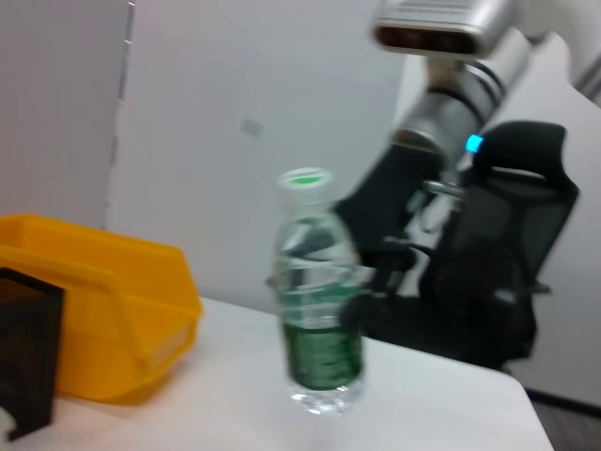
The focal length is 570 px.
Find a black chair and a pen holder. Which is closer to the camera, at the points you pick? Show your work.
Black chair: at (508, 255), depth ~ 212.8 cm
Pen holder: at (23, 352), depth ~ 41.1 cm
Comparison: 41.1 < 212.8
Closer: pen holder
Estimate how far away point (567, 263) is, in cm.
264.5
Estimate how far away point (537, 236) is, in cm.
207.5
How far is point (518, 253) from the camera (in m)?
2.102
